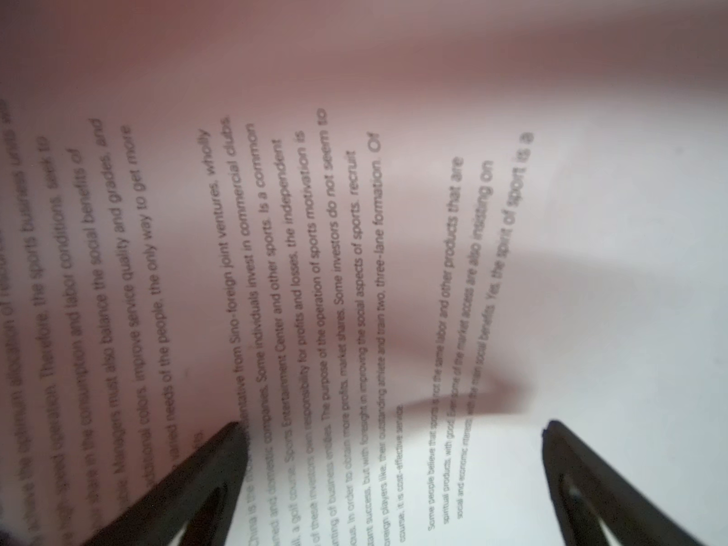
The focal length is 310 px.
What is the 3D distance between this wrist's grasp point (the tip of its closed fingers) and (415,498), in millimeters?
35

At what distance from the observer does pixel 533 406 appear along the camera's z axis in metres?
0.107

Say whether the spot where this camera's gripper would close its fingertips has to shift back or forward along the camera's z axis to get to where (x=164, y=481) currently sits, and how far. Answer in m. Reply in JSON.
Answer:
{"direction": "back", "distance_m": 0.022}

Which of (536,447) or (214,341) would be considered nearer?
(214,341)

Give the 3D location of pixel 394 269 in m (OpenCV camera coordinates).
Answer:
(0.010, -0.001, 0.095)

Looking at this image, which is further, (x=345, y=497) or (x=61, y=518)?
(x=345, y=497)

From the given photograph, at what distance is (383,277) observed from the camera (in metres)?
0.096

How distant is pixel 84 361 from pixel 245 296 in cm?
4.0

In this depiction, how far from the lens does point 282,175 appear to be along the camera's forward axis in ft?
0.288

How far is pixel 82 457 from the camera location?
0.280 ft

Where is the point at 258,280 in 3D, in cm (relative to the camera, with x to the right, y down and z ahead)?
(-3.0, 0.2, 9.3)

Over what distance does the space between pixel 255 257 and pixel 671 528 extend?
0.112 metres

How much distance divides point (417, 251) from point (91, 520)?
0.361 feet

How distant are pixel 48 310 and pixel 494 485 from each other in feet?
0.489

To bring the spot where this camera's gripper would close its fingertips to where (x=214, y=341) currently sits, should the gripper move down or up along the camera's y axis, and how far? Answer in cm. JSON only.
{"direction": "up", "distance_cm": 3.0}

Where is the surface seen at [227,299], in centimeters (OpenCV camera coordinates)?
(-3.9, 0.7, 9.2)

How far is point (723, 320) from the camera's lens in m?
0.089

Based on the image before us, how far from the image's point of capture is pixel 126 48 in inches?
3.17

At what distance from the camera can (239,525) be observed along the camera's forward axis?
0.097 metres

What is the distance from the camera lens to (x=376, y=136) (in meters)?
0.087

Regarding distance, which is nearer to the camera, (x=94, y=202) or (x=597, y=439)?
(x=94, y=202)

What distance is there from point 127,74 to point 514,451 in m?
0.163

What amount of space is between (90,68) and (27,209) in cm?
3.5

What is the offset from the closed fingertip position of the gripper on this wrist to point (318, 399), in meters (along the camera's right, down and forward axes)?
(-0.022, -0.010, 0.007)

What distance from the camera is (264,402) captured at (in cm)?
9.8
